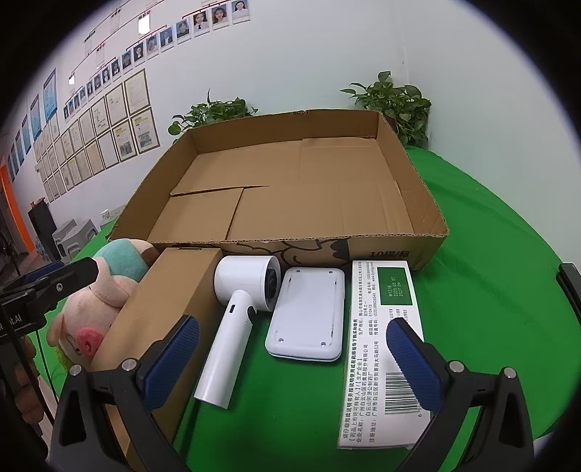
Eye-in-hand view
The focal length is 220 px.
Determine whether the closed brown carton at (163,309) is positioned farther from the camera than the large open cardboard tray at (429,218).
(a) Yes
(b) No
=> b
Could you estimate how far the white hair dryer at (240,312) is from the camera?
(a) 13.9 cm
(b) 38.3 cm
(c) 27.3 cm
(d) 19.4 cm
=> d
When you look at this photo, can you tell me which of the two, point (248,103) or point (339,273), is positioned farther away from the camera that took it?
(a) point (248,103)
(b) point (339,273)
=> a
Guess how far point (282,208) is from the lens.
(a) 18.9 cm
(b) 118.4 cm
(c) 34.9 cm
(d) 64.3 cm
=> c
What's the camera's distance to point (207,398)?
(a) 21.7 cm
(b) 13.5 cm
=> b
